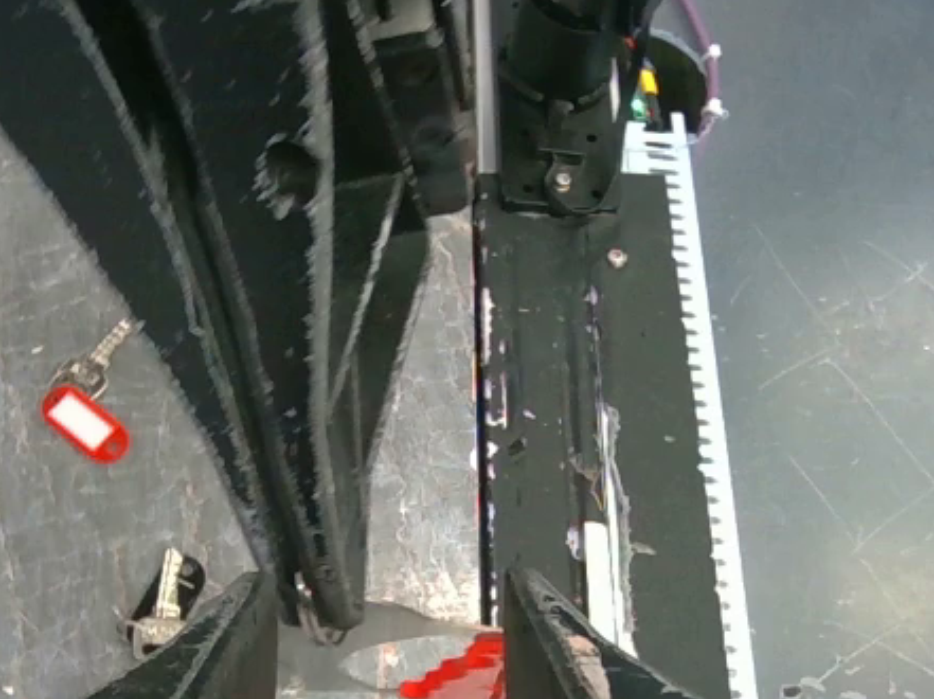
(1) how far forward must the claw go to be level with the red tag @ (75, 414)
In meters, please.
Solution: ~0.226 meters.
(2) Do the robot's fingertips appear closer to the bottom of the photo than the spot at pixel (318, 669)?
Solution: No.
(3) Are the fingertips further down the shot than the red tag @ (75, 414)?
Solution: Yes.
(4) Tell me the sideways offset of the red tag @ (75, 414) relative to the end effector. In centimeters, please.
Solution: 15.4 centimeters left.
